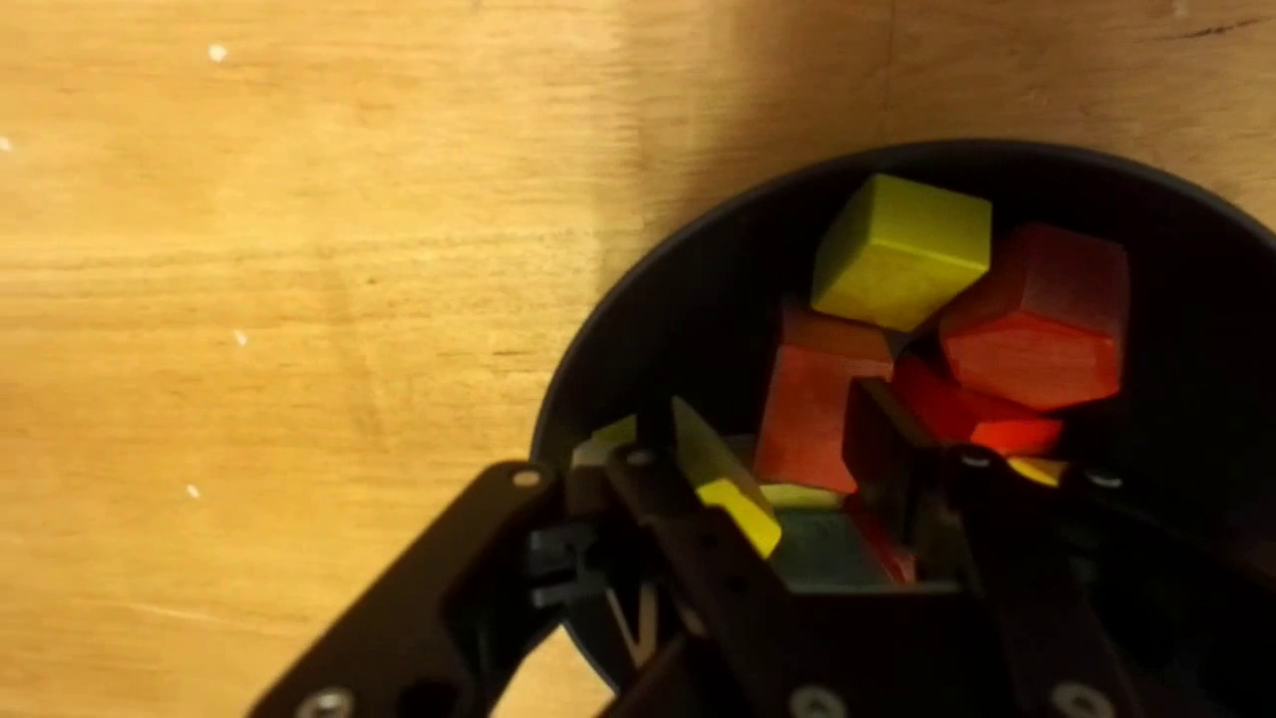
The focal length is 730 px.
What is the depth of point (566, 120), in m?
0.197
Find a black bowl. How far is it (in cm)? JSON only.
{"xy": [1167, 422], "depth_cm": 18.2}
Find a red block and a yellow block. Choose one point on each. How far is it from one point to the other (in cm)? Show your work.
Red block: pixel (1034, 322), depth ≈ 15.2 cm
Yellow block: pixel (905, 245), depth ≈ 15.0 cm
Difference across the image ≈ 3.2 cm
Depth difference = 15.2 - 15.0 = 0.2 cm
Straight-line distance = sqrt(difference across the image^2 + depth difference^2) = sqrt(3.2^2 + 0.2^2) = 3.2 cm
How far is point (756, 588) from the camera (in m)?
0.086
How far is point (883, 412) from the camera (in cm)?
14.9
